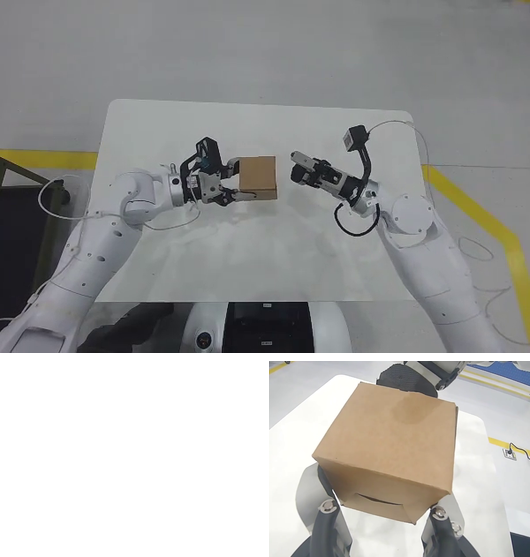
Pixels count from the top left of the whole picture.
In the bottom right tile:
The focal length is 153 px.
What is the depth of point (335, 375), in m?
1.88
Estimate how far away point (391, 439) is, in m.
0.10
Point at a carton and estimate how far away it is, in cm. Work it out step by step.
Location: (394, 444)
Edges: (324, 435), (453, 468)
Span in the image = sqrt((453 - 324)^2 + (468 - 435)^2) = 133 px
True span: about 8.1 cm
Distance = focal length * true span / span in the image = 153 * 8.1 / 133 = 9.3 cm
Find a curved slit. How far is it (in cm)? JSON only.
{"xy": [378, 499], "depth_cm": 11.0}
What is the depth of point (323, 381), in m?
1.77
